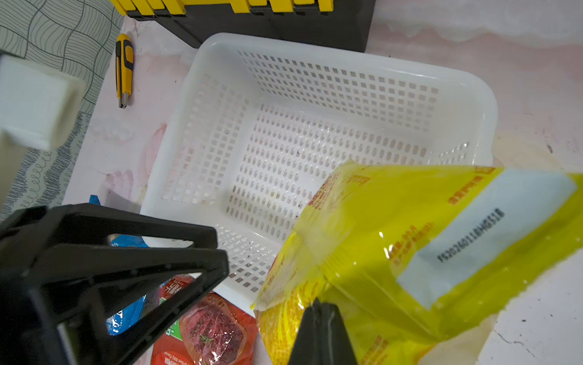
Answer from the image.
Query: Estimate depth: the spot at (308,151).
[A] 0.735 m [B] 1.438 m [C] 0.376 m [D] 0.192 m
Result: C
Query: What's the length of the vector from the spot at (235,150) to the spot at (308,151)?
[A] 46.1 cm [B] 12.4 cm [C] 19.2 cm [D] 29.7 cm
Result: B
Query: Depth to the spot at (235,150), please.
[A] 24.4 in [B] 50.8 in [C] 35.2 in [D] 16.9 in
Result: D
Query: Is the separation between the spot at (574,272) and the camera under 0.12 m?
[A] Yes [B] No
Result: B
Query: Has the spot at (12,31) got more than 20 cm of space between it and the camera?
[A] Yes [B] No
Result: A
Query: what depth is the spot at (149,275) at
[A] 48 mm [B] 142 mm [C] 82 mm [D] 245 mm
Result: B
